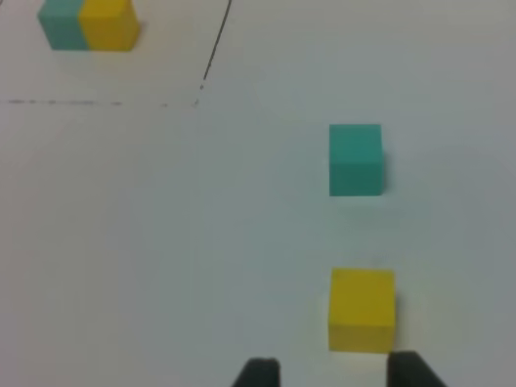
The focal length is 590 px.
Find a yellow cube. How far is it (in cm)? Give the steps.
Pixel: (362, 309)
Edge pixels: (360, 352), (364, 268)
Span in pixels = √((364 - 360)² + (352 - 268)²) = 84 px
Real span ≈ 5.1 cm
Depth = focal length · real span / span in pixels = 590 · 5.1 / 84 = 35.8 cm
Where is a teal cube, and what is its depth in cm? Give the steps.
Pixel: (355, 159)
Edge pixels: (357, 124), (357, 195)
Span in pixels = 195 - 124 = 71 px
Real span ≈ 5.2 cm
Depth = focal length · real span / span in pixels = 590 · 5.2 / 71 = 43.2 cm
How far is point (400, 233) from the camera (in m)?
0.41
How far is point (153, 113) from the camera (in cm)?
50.0
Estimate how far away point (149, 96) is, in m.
0.51
